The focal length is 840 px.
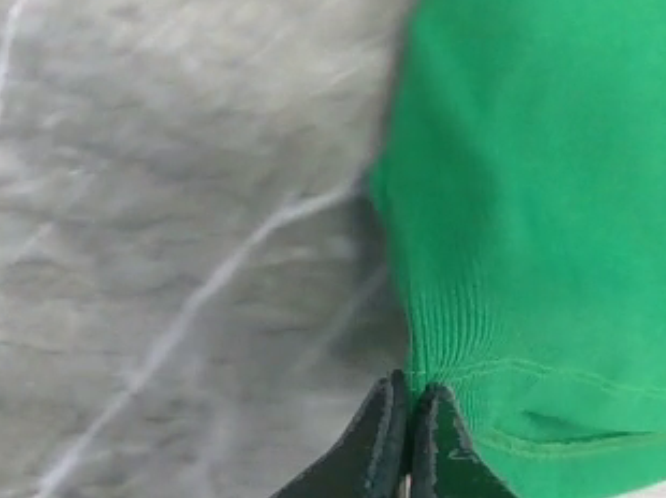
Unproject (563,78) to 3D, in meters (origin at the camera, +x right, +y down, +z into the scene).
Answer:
(0.055, -0.041, 0.197)

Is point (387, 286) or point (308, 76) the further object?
point (387, 286)

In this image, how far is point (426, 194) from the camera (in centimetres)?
19.2

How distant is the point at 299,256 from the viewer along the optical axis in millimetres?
189

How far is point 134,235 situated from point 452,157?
71 millimetres

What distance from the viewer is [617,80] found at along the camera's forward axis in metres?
0.203

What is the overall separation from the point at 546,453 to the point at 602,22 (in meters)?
0.116

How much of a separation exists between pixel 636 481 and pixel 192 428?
14.4 cm

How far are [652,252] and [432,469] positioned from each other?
0.149 metres

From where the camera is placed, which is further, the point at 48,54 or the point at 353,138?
the point at 353,138

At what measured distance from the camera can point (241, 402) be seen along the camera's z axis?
0.195m

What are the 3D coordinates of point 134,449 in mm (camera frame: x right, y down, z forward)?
(-43, 44, 188)

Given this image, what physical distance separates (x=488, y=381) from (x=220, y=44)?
0.327 feet

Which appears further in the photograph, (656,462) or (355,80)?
(656,462)

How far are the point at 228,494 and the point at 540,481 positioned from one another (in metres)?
0.089

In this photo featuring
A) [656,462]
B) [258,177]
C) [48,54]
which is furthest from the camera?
[656,462]

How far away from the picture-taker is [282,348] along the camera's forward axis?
0.638ft

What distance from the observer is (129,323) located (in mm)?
180

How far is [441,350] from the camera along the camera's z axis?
0.194 meters

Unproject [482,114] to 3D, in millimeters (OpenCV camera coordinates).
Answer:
(34, -31, 192)

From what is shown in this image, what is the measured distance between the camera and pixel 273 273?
18.8 cm

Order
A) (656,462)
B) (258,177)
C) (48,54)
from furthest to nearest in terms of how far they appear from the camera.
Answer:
(656,462) → (258,177) → (48,54)

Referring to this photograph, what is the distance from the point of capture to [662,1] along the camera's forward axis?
0.200m
